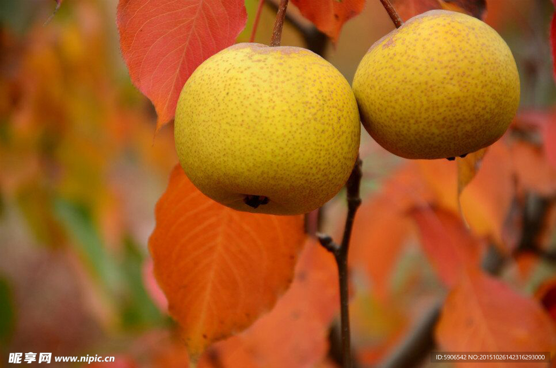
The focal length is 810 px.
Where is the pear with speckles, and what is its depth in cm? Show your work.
Pixel: (267, 128)
Edges: (176, 112), (357, 146)
Size in the image = √((357 - 176)² + (146 - 112)²) = 184 px
Real size ≈ 7.5 cm
Depth = focal length · real size / size in the image = 810 · 7.5 / 184 = 33.0 cm
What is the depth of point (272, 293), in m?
0.430
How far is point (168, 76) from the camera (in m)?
0.371
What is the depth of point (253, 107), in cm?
32.3
